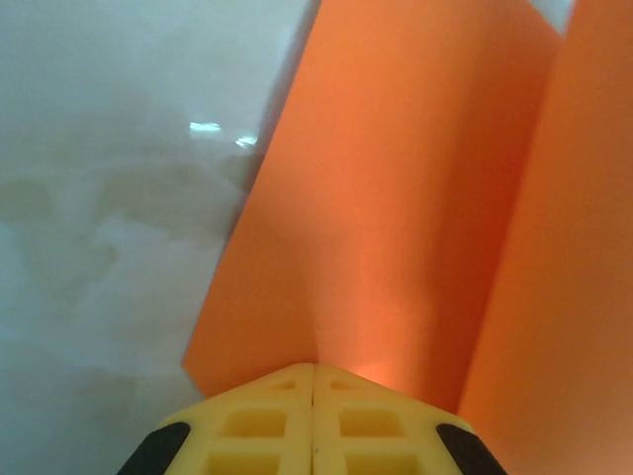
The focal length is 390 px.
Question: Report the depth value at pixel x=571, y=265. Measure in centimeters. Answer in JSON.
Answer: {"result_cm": 7.9}

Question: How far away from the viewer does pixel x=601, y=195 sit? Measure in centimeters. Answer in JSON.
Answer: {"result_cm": 7.4}

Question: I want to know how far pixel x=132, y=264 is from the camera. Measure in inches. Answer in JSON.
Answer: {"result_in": 2.6}

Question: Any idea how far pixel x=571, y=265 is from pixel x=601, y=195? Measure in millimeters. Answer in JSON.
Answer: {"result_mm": 15}

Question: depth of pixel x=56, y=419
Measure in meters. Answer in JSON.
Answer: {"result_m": 0.070}

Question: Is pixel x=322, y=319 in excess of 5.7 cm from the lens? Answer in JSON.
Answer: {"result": true}

